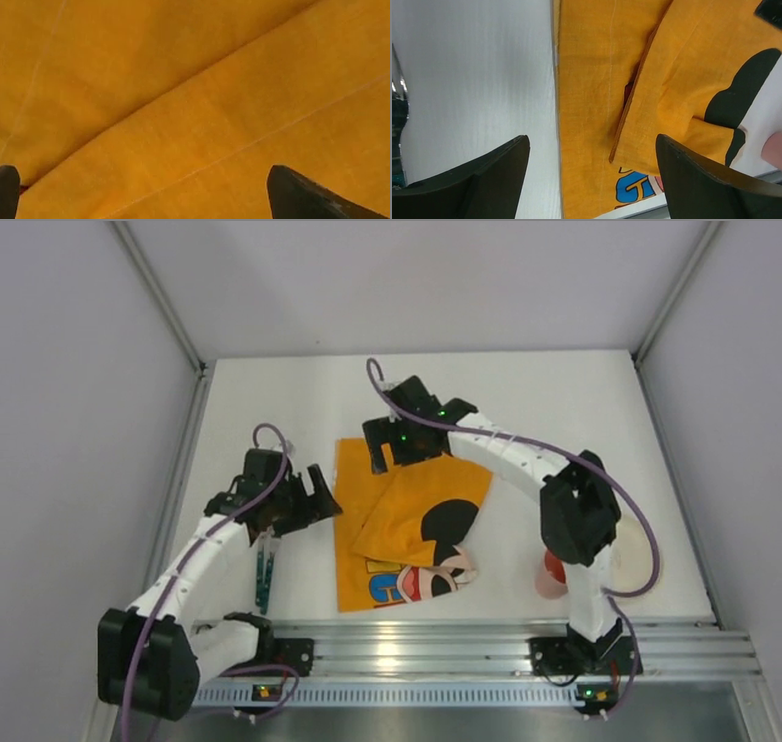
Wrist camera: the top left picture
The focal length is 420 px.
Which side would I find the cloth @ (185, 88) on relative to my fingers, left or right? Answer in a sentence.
Compared with the jaws, the cloth @ (185, 88) is off to the right.

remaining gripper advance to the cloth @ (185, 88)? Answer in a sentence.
Looking down the gripper's axis, the fingertips are behind the cloth @ (185, 88) by 0.076 meters.

